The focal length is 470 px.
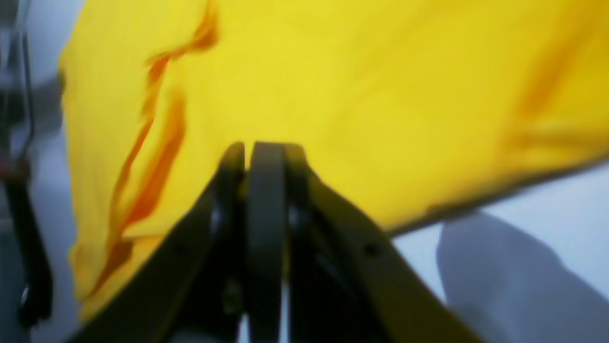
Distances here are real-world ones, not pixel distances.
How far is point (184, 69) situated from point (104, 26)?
0.206 meters

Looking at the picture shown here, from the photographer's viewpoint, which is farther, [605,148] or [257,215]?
[605,148]

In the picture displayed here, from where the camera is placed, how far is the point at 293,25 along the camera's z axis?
0.285 m

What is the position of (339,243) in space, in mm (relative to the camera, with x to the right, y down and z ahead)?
(6, 13, 86)

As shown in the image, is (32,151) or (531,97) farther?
(32,151)

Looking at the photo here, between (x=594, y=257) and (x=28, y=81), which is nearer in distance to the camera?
(x=594, y=257)

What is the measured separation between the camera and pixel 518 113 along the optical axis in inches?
7.17

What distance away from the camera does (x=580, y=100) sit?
16.7cm

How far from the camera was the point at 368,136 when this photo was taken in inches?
9.43

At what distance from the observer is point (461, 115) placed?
0.200 meters

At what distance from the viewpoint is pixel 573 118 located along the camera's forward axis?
0.168 meters

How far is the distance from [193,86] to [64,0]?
44.5cm

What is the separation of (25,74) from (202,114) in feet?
2.527

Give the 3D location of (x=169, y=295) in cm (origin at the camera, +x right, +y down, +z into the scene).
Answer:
(-2.1, 1.9, 7.1)

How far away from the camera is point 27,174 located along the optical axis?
951 millimetres

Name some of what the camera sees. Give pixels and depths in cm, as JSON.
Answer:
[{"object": "cloth", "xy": [413, 30], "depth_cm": 21.9}]

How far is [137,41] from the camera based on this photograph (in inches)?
18.23

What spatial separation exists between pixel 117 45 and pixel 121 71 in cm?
3.1
